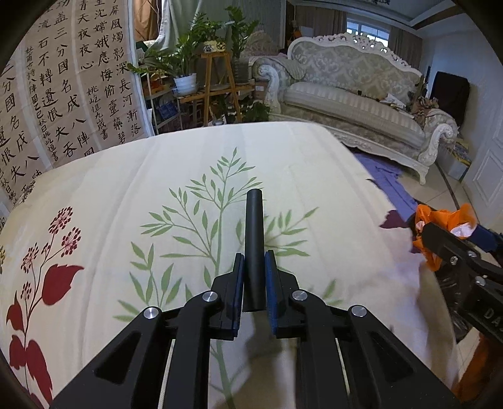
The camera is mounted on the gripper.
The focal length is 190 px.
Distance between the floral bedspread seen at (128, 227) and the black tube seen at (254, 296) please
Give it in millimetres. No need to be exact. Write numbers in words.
One hundred forty-nine millimetres.
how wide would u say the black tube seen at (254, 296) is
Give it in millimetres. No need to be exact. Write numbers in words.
Thirteen millimetres.
